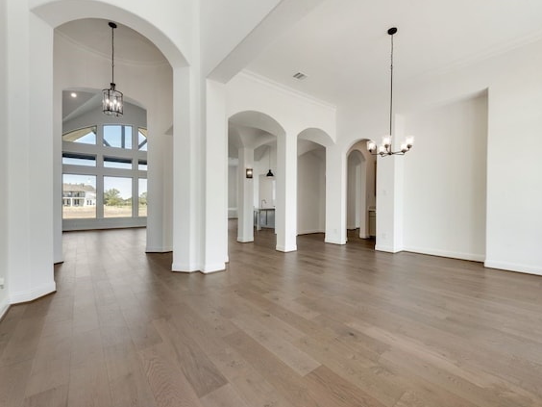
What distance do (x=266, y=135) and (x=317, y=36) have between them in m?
3.71

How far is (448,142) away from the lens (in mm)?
5005

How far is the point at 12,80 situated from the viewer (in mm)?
2558

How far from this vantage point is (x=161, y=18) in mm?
3216

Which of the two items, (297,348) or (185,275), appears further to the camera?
(185,275)

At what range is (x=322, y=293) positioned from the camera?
2.88m

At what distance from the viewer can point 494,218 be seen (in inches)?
161

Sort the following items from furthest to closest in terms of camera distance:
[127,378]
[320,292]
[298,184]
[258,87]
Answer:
[298,184] > [258,87] > [320,292] > [127,378]

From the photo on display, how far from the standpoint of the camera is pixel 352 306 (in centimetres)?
254

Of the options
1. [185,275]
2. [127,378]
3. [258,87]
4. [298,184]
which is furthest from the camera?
[298,184]

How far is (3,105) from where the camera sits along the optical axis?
242 centimetres

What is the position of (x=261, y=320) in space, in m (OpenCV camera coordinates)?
(-0.08, 1.10, 2.22)

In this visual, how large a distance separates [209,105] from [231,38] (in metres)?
1.02

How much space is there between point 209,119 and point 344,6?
7.79ft

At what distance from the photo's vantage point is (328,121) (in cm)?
644

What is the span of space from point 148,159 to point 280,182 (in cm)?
298

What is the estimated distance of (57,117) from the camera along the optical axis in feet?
13.8

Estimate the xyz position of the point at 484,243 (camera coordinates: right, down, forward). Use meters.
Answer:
(4.18, 0.79, 4.52)

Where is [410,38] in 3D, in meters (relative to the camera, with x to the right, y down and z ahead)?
(2.21, -2.59, 3.69)

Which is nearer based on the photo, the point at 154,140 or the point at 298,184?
the point at 154,140

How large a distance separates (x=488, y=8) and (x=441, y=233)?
12.8ft

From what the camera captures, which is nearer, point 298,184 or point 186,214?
point 186,214

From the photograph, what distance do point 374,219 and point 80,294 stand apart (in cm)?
768
